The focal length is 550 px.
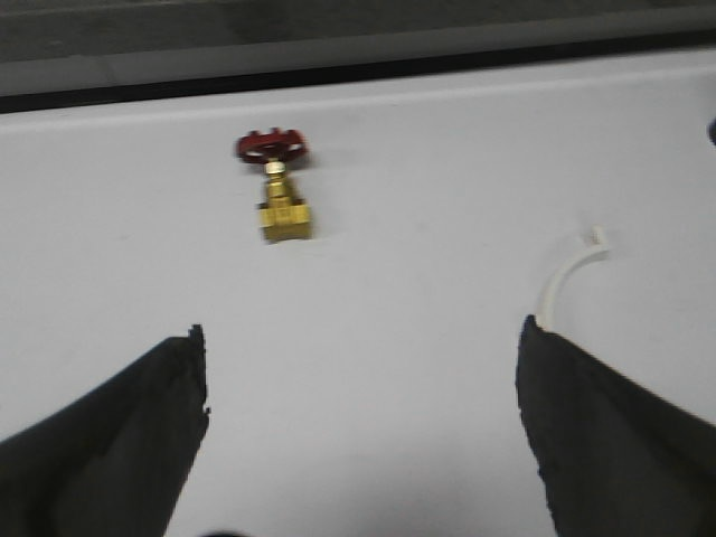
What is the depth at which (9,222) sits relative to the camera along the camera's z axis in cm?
38.8

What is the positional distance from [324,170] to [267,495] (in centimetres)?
22.3

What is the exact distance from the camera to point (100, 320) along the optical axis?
0.362 metres

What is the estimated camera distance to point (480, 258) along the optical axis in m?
0.389

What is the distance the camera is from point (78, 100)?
42.8 cm

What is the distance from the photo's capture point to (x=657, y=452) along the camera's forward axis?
0.232 feet

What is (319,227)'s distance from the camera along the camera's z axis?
39.5 centimetres

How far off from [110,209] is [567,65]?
378 mm

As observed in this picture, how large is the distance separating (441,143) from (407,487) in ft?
0.806

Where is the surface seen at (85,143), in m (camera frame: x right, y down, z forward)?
(-0.205, -0.075, 0.415)

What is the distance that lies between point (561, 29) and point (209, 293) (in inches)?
13.17

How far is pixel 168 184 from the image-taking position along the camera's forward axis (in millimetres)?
404

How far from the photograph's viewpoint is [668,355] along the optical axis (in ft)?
1.198

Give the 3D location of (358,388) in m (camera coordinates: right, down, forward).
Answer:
(0.000, 0.093, 0.350)

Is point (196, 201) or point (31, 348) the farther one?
point (196, 201)

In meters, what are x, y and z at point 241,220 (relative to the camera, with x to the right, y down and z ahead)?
(-0.085, -0.016, 0.394)

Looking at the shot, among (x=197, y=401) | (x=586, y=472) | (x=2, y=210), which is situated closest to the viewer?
(x=586, y=472)

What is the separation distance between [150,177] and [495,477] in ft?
1.019

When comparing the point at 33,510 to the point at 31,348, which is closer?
the point at 33,510

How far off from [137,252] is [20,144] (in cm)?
13.0

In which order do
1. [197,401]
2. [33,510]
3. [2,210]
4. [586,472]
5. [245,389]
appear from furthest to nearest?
1. [2,210]
2. [245,389]
3. [197,401]
4. [586,472]
5. [33,510]

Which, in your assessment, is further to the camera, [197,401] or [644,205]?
[644,205]

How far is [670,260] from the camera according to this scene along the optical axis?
1.291 feet
